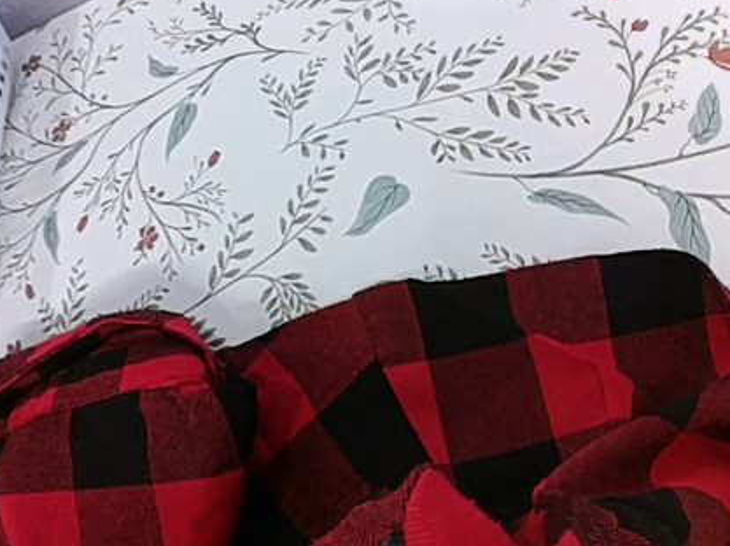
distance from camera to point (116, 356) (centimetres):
23.0
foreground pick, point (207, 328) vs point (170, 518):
point (170, 518)
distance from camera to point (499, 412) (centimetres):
21.0
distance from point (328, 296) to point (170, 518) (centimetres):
11.0
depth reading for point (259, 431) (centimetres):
23.3
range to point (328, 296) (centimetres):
24.8
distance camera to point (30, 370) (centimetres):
23.8
